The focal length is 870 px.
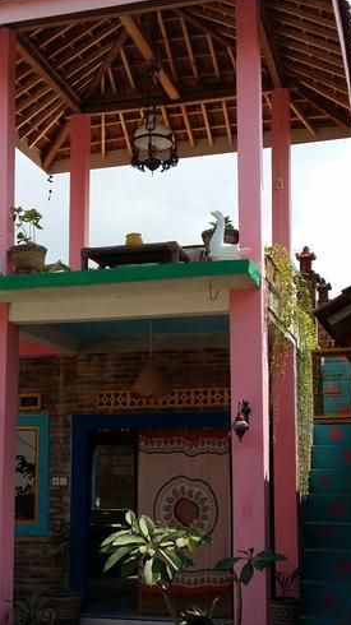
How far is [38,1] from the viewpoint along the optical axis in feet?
28.4

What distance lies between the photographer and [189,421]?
1061 cm

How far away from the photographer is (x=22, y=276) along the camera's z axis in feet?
27.4

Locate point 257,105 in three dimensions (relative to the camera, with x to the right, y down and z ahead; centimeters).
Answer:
(78, -198, 835)

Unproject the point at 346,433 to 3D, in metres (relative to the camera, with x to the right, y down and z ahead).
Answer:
(2.41, 1.70, 12.24)

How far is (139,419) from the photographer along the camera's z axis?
422 inches

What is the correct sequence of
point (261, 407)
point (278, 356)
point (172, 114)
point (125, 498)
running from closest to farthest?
point (261, 407) → point (278, 356) → point (172, 114) → point (125, 498)

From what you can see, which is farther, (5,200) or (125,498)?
(125,498)

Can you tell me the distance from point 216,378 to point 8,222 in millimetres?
3228

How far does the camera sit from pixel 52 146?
12.4 m

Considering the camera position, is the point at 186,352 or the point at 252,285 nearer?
the point at 252,285

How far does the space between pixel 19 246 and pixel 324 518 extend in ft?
16.9

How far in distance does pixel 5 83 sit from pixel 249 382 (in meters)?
4.03

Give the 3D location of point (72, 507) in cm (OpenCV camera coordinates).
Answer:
(-127, 239, 1056)

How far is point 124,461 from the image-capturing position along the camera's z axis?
17956mm

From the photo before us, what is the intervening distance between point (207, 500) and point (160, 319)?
2.56 metres

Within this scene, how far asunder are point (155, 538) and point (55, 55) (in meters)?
6.44

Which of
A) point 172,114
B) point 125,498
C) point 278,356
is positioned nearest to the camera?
point 278,356

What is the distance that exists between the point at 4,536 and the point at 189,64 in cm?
618

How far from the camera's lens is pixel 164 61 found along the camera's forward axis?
10850 mm

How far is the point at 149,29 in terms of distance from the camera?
9.88m

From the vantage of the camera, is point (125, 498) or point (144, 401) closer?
point (144, 401)

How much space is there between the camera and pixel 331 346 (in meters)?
13.7
